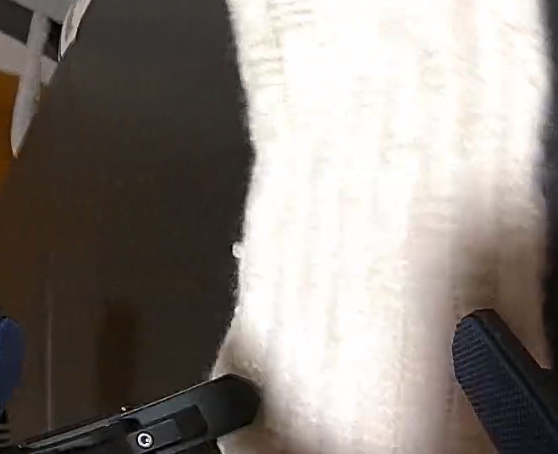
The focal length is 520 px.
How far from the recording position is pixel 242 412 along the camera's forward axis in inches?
7.39

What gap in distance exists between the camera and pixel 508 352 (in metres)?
0.092

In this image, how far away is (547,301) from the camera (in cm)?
11.9

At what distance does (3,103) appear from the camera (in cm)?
158.3

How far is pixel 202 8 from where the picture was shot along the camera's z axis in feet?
1.019
